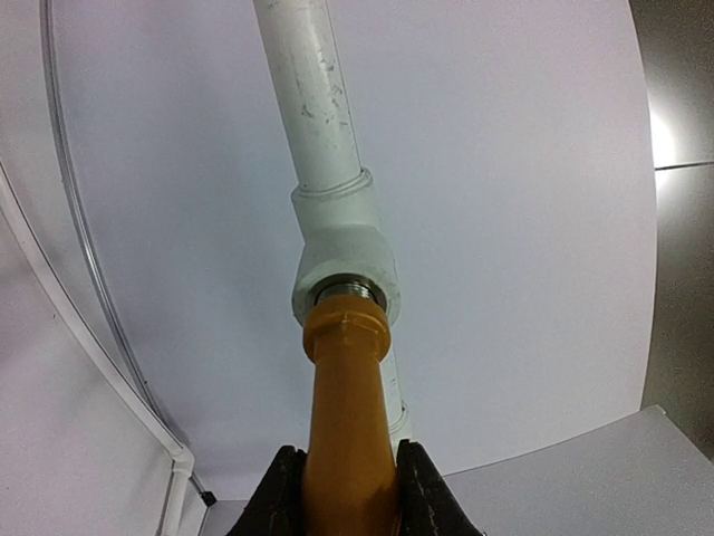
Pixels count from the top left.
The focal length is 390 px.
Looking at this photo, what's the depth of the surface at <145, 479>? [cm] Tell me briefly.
Roughly 47.4 cm from the viewpoint.
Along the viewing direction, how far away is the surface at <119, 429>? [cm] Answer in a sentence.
The camera is 45.9 cm from the surface at <119, 429>.
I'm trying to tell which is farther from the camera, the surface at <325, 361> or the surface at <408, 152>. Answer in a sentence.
That's the surface at <408, 152>.
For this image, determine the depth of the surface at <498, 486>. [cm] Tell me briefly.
Roughly 60.1 cm.
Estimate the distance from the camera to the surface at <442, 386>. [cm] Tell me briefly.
Maybe 59.5 cm.
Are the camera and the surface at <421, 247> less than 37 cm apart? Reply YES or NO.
NO
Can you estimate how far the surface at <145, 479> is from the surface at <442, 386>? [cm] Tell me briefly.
Around 49.8 cm, point to point.
